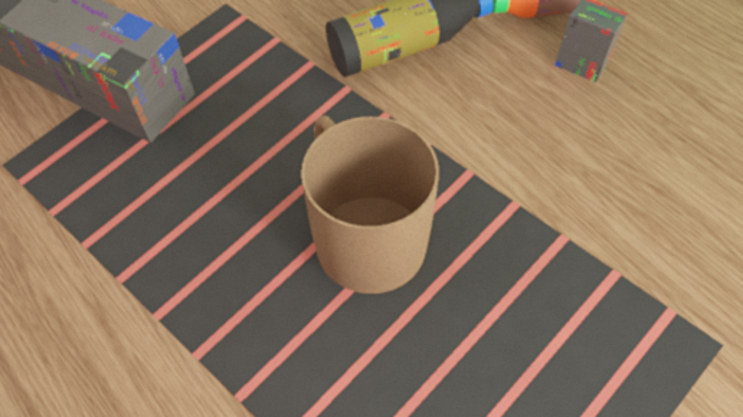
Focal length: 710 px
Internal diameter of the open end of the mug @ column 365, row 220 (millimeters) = 96
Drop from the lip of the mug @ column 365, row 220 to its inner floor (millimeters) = 105
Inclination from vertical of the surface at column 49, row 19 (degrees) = 90
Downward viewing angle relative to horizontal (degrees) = 58
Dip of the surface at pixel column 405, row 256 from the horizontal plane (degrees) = 89
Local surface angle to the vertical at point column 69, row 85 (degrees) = 0
